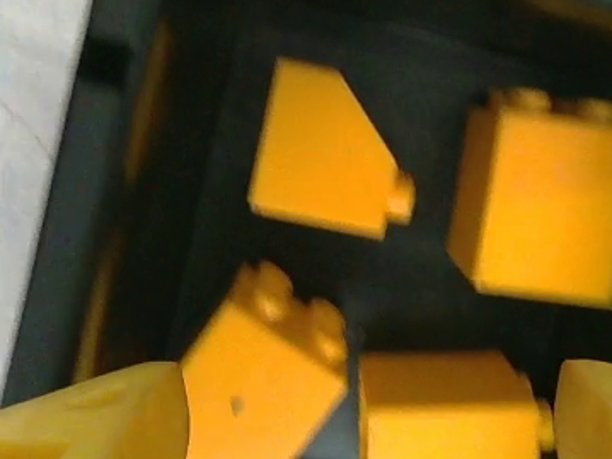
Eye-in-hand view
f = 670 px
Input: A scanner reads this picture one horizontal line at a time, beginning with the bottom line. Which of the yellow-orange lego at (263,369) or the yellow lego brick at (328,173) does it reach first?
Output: The yellow-orange lego
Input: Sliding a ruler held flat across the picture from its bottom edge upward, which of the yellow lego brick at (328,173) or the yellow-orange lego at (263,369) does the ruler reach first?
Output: The yellow-orange lego
